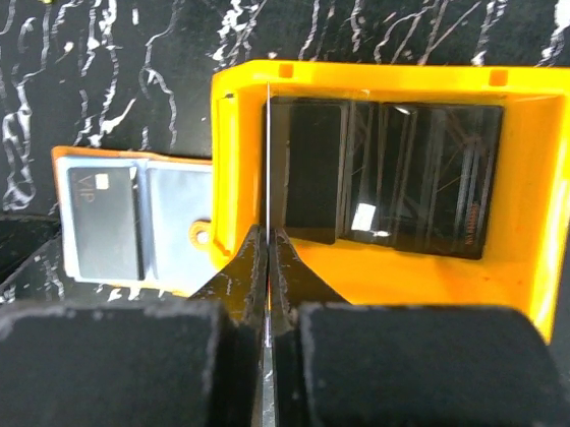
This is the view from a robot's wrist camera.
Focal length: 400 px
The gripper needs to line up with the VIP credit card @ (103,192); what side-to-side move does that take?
Left by 11.9 cm
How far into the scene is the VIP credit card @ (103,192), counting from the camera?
28.3 cm
